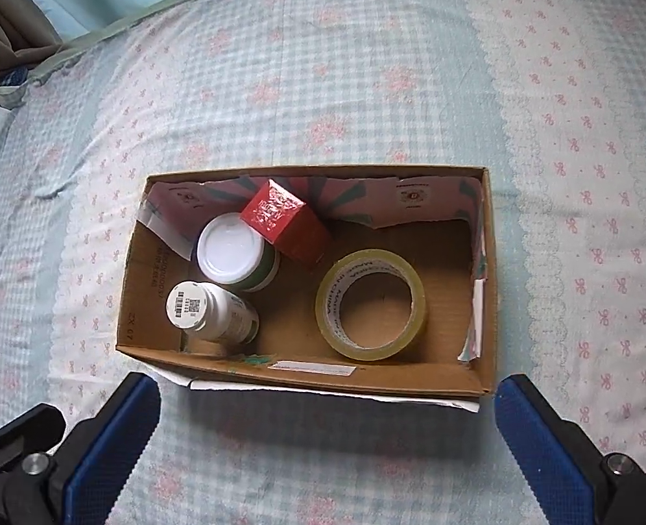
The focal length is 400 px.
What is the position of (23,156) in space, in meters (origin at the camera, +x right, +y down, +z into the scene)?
(-0.613, -0.218, 0.625)

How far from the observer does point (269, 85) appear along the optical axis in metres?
0.474

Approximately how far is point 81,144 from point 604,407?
0.799 m

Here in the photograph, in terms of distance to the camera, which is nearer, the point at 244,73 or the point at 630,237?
the point at 630,237

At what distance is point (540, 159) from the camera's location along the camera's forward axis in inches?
14.07

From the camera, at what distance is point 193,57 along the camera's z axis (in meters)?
0.538

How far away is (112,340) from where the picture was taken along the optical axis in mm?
439

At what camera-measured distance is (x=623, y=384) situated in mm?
282

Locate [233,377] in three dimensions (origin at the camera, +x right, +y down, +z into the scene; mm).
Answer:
(-69, 89, 295)

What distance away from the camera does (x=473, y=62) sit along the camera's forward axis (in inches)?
16.02

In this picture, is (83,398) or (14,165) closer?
(83,398)

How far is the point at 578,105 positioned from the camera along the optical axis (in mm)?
357

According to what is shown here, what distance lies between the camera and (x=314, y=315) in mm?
380

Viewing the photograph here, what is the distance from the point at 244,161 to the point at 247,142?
2.6cm

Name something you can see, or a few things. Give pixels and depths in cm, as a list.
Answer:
- light blue checked cover (388,36): 44.6 cm
- tape roll (371,304): 37.1 cm
- white bottle (207,311): 29.9 cm
- red carton (285,219): 30.3 cm
- open cardboard box (486,289): 26.1 cm

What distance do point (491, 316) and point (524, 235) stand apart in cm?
14.0

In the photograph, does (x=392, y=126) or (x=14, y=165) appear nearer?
(x=392, y=126)

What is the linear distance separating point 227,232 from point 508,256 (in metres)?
0.267
